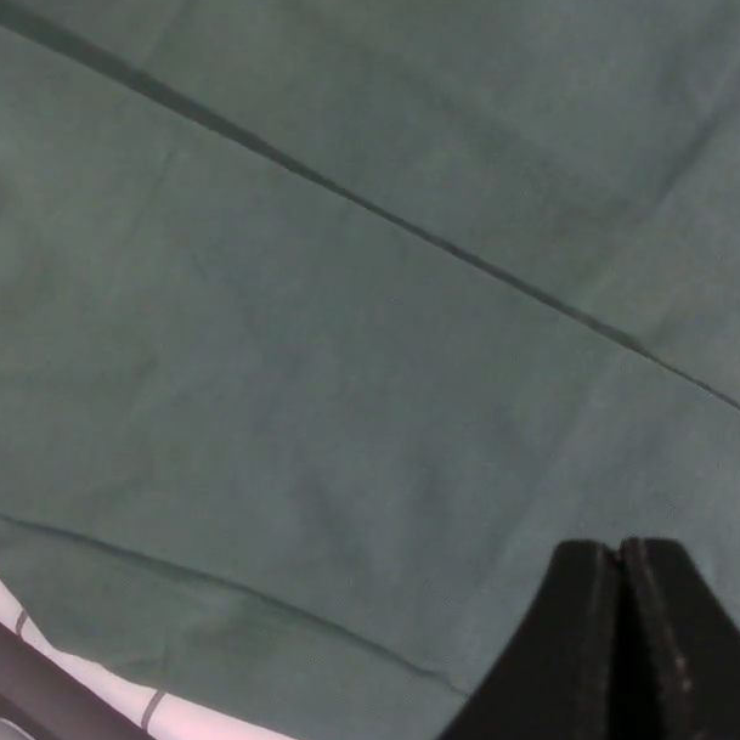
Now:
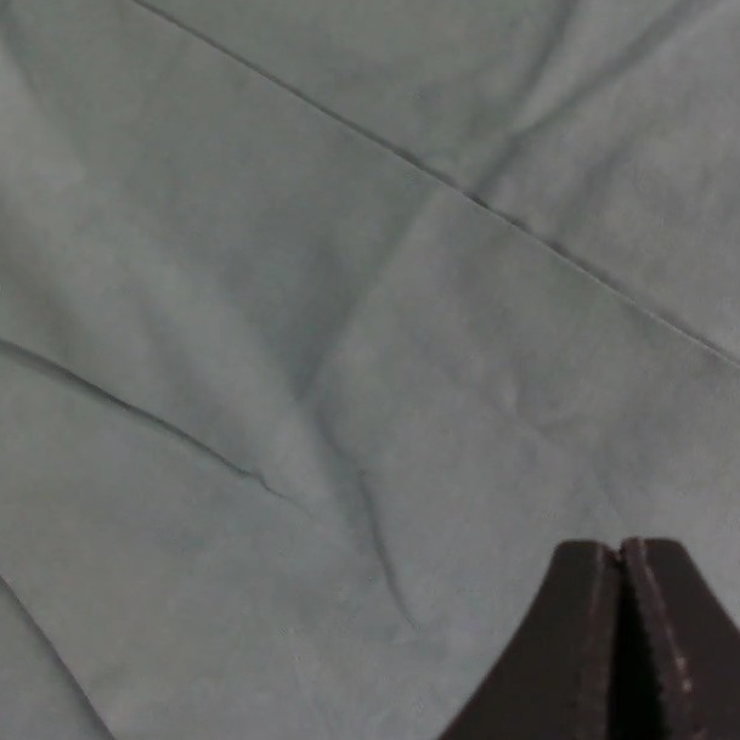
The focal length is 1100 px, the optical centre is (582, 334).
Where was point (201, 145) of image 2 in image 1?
out of view
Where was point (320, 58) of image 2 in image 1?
out of view
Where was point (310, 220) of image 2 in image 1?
out of view
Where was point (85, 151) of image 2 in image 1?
out of view
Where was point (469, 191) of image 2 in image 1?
out of view
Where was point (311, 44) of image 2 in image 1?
out of view
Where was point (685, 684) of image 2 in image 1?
on the gripper
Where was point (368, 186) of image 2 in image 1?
out of view
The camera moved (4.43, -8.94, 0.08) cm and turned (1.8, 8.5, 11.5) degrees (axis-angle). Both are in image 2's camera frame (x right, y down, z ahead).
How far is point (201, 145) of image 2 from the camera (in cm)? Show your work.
Match in image 1: out of view, so can't triangulate
Depth by eye ≈ 32.8 cm
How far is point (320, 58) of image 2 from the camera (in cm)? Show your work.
Match in image 1: out of view, so can't triangulate
Depth by eye ≈ 33.0 cm
